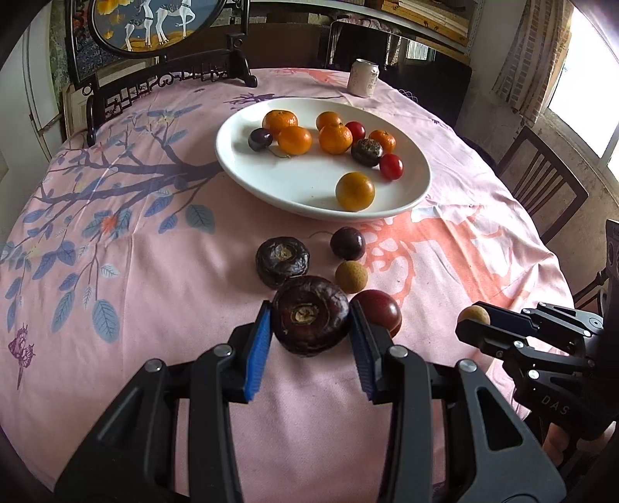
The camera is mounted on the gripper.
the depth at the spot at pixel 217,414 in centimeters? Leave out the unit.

4.9

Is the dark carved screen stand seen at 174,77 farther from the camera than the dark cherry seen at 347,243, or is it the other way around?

dark carved screen stand

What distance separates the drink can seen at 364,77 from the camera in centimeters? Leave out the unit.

42.8

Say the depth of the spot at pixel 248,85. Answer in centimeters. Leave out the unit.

44.0

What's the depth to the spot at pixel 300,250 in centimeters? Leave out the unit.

17.6

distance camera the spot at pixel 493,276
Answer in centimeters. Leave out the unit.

20.9

